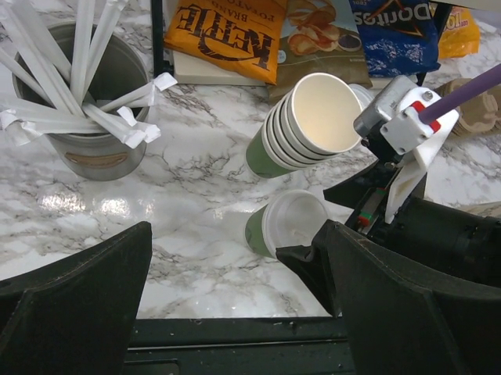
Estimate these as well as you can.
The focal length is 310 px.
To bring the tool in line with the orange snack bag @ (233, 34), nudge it left.
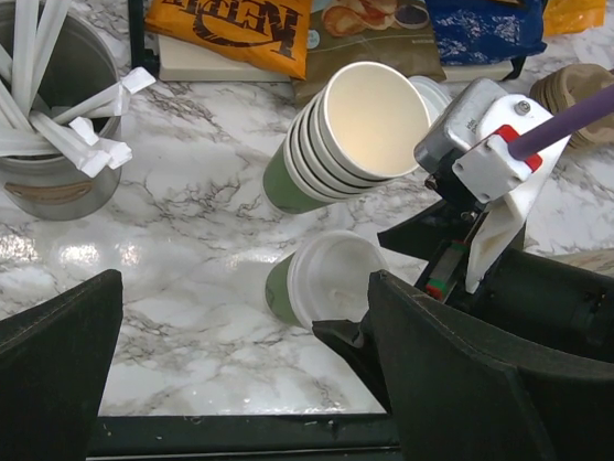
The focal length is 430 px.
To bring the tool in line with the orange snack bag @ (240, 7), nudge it left.
